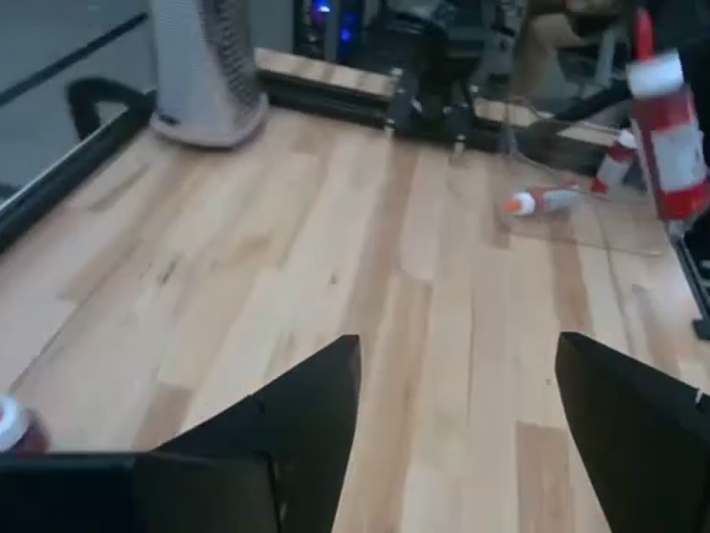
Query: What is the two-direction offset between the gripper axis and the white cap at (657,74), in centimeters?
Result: right 12.4, up 6.8
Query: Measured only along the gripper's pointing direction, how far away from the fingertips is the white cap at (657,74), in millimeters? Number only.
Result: 199
